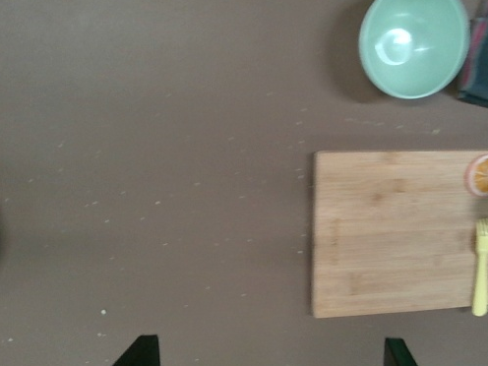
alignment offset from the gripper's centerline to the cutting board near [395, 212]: 0.141m right; 0.014m up
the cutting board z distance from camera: 0.510m
